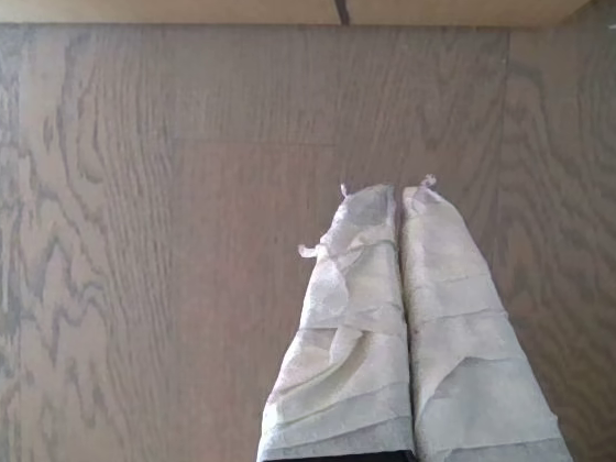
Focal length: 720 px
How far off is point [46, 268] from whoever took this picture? Looks like 0.600 metres.
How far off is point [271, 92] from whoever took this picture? Looks like 0.571 metres.
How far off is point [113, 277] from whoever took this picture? Looks like 0.596 metres.
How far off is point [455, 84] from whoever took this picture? Looks like 0.559 metres.
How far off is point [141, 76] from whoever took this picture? Looks like 0.577 metres.
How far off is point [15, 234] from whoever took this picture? Looks like 0.600 metres.
